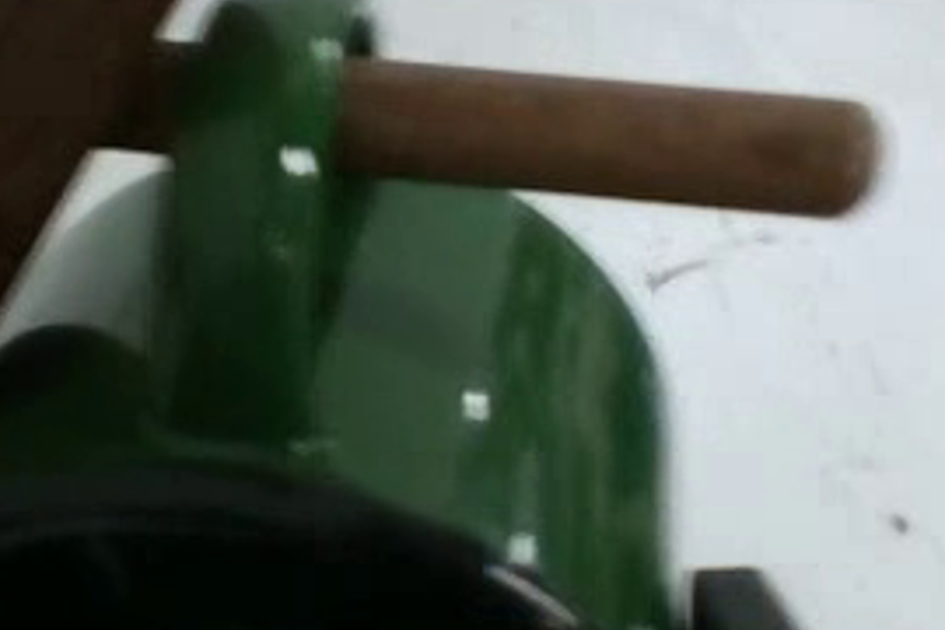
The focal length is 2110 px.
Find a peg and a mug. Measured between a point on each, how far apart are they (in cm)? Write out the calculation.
Peg: pixel (589, 138), depth ≈ 16.9 cm
Mug: pixel (432, 400), depth ≈ 18.1 cm
Offset across the image ≈ 2.4 cm
Depth offset = 18.1 - 16.9 = 1.2 cm
Total distance = √(offset across the image² + depth offset²) = √(2.4² + 1.2²) = 2.7 cm
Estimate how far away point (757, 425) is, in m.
0.44
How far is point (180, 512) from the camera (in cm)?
17.0
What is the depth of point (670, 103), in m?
0.17
